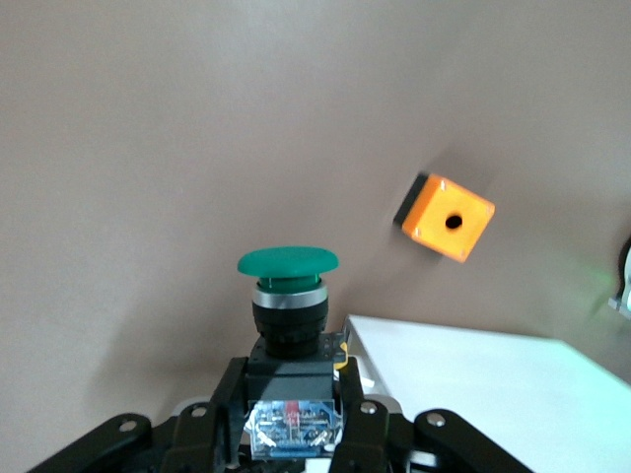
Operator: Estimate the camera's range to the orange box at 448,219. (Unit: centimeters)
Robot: 43.7 centimeters
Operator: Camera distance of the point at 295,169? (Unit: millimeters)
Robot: 445 millimeters
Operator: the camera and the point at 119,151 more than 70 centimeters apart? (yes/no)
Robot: no
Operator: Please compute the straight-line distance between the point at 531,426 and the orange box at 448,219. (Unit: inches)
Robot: 8.7 inches
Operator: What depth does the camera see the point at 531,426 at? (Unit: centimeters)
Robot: 35.7 centimeters
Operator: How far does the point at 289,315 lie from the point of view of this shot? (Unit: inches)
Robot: 5.4 inches
